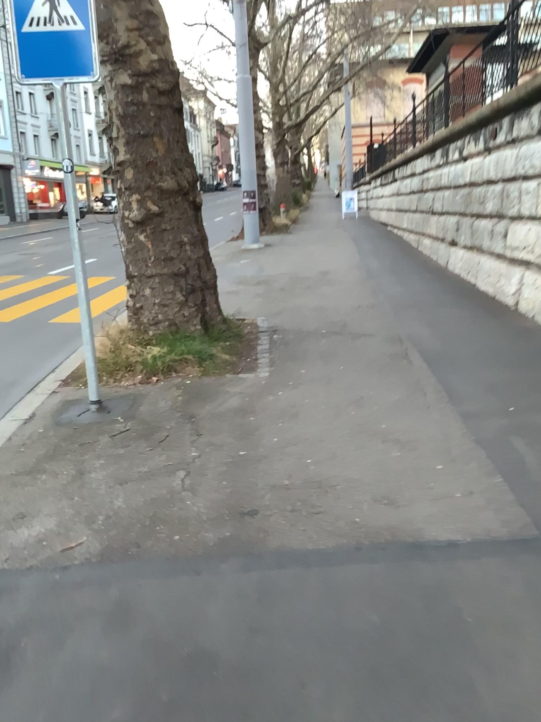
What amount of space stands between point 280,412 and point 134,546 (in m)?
1.74

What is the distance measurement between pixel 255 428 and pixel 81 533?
4.72ft

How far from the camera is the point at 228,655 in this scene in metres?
2.20

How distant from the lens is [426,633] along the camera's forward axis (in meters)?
2.21

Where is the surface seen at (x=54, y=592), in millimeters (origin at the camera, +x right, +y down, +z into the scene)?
(-856, 916, 2653)

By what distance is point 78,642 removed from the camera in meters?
2.32

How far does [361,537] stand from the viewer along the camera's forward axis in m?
2.85

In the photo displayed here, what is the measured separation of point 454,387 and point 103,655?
10.1ft

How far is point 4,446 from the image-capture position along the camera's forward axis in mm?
4255

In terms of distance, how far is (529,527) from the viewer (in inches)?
110

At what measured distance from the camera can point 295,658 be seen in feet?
7.07

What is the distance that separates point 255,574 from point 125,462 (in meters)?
1.46

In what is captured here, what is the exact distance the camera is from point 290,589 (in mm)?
2526

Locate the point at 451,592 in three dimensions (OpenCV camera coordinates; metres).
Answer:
(0.65, 0.83, 2.41)

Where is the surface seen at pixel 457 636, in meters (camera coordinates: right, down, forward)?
(0.61, 0.90, 2.18)

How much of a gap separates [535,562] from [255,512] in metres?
1.24

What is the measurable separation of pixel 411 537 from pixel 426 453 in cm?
89

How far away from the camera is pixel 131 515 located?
3.23m
